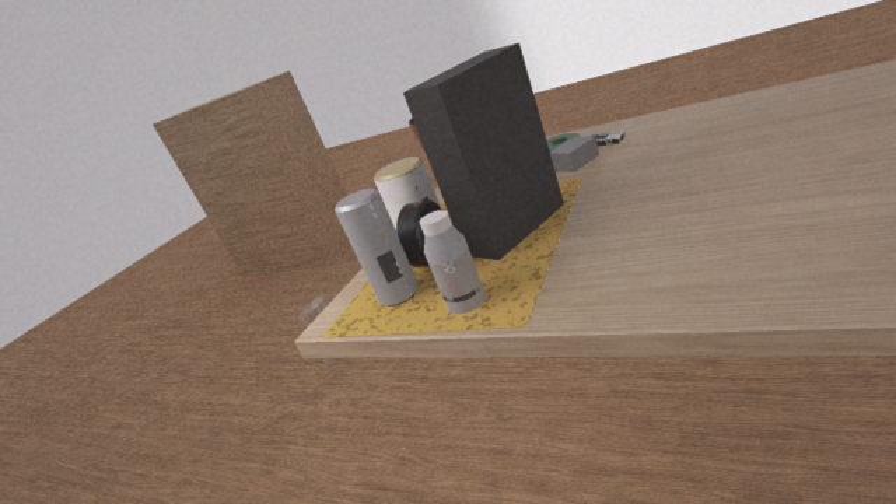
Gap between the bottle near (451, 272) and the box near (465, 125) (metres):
0.059
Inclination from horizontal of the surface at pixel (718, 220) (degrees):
0
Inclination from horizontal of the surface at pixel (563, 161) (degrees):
89
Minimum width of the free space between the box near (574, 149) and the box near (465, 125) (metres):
0.104
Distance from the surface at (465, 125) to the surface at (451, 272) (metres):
0.164
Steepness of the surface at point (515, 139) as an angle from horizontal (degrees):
90
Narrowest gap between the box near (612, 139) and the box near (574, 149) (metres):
0.025
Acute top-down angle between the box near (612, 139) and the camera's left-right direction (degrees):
34
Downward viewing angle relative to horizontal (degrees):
24
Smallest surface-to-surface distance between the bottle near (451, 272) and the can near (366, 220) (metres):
0.055
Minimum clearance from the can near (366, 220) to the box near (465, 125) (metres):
0.072
